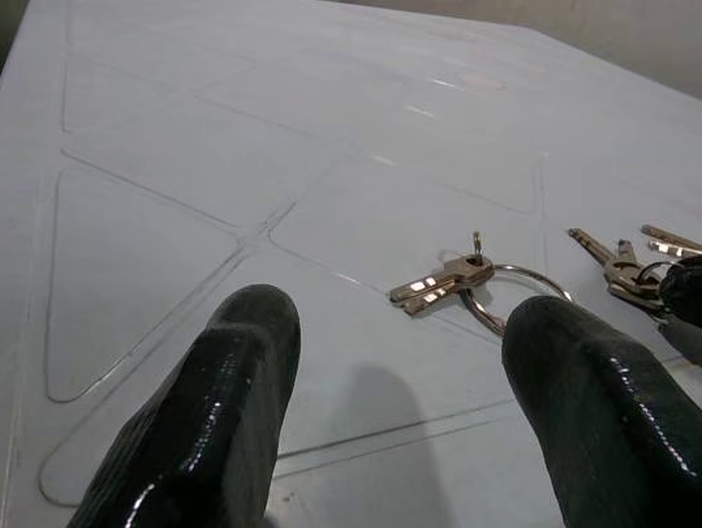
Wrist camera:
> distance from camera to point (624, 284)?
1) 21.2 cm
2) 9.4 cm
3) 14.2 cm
1) 21.2 cm
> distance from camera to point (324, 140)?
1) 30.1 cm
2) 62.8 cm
1) 30.1 cm
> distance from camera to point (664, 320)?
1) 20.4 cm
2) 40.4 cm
1) 20.4 cm
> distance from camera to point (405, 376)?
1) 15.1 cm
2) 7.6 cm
1) 15.1 cm
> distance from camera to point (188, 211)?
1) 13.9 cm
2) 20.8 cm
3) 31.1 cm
2) 20.8 cm
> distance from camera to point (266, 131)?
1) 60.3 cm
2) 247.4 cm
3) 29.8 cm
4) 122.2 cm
3) 29.8 cm
